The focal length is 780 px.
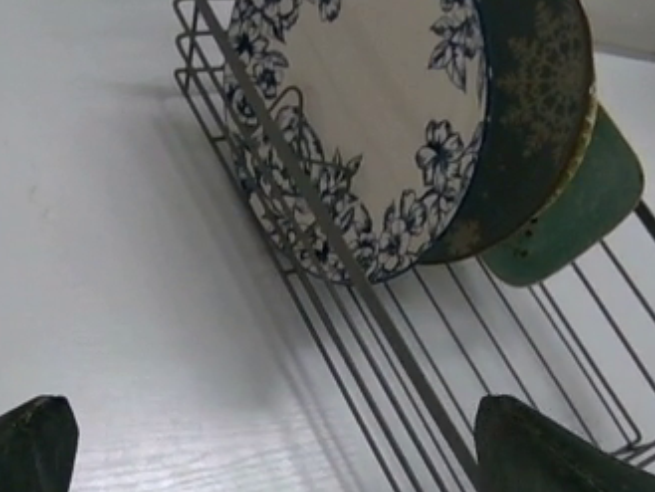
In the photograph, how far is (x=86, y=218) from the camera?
474mm

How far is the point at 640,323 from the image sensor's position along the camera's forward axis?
2.097ft

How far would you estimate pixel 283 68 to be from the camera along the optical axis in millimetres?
472

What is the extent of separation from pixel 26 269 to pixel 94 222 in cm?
5.5

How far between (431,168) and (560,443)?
0.293 meters

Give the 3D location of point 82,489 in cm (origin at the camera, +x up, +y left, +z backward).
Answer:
(-12.2, 12.3, -37.7)

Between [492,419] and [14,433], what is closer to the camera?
[14,433]

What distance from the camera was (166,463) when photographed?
40.4cm

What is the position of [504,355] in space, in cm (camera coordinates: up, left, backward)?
(-7.9, -12.6, -55.5)

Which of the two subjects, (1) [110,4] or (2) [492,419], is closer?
(2) [492,419]

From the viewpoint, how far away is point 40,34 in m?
0.548

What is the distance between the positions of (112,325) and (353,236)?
0.146 meters

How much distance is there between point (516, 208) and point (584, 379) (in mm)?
188

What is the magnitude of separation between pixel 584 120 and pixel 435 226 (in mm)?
113

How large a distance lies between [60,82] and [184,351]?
0.212 metres

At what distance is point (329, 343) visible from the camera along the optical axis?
49.7 cm

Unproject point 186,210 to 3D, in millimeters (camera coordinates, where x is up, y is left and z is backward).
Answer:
(23, 93, -511)

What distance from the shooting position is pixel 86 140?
20.08 inches

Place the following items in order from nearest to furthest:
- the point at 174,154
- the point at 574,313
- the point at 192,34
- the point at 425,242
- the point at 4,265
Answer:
the point at 425,242 < the point at 4,265 < the point at 174,154 < the point at 192,34 < the point at 574,313

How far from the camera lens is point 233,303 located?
0.483 metres

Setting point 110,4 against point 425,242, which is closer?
point 425,242

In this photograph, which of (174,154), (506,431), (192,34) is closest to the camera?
(506,431)

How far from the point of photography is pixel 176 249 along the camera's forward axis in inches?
19.23
